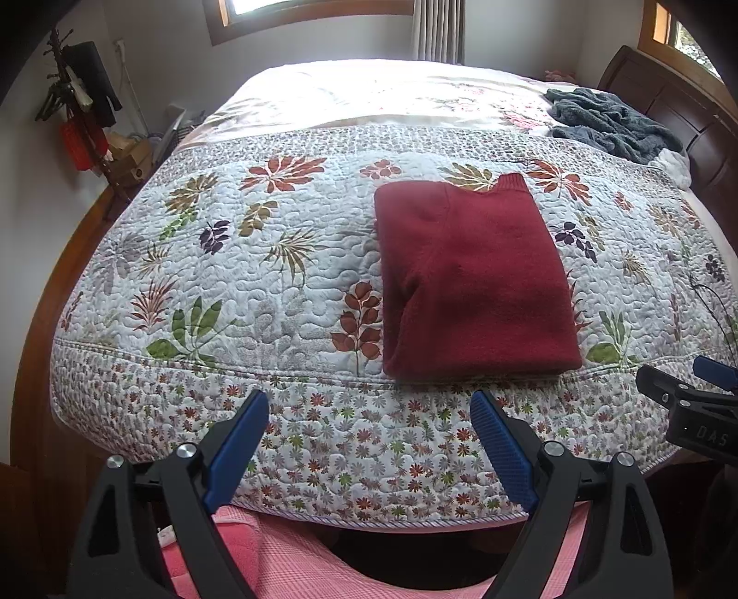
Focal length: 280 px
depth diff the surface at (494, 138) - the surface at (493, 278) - 10.6 inches
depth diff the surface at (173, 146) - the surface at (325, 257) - 43.9 inches
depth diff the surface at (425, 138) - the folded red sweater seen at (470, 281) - 11.1 inches
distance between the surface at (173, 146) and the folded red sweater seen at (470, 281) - 92.4 inches
